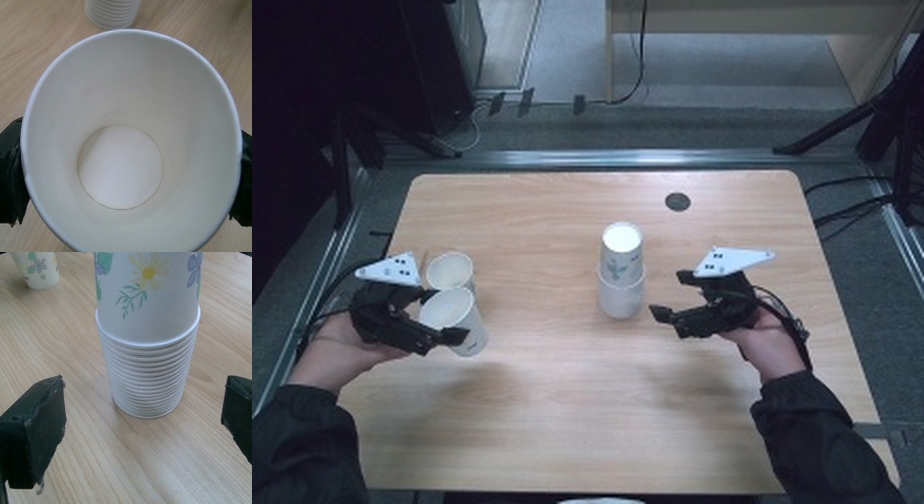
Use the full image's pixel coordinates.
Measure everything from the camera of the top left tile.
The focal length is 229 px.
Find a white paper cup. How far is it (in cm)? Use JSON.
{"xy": [129, 157], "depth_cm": 13.0}
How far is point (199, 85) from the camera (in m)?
0.080
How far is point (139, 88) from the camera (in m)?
0.099
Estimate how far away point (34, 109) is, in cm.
7.4
